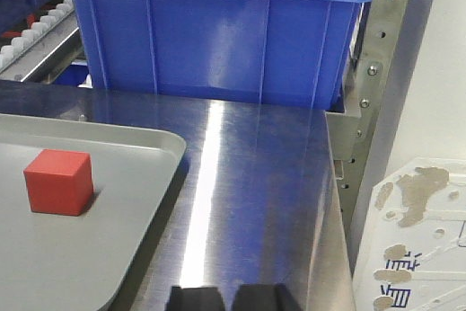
i need the depth for the red block @ (x=59, y=174)
Use a full sentence.
Relative to the camera, the red block @ (x=59, y=174) sits at a depth of 31.5 centimetres.
How far in front of the end effector tip, along its axis, is the tray @ (x=29, y=275)? Use a full sentence.
To be level with the tray @ (x=29, y=275), the gripper must still advance 14.3 centimetres.
So is the tray @ (x=29, y=275) left of the fingers, or right of them? Use a full sentence.
Relative to the gripper, the tray @ (x=29, y=275) is on the left.
how much left or right till im lined up with the red block @ (x=59, y=174)
Use a full sentence.
For the fingers to line up with the red block @ (x=59, y=174), the hand should shift 11.7 centimetres left.
